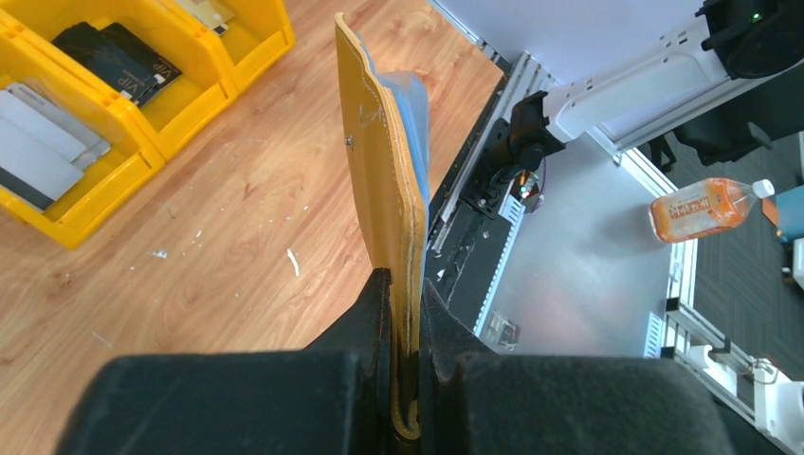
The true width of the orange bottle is 10.3 centimetres.
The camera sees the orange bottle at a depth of 76.6 centimetres.
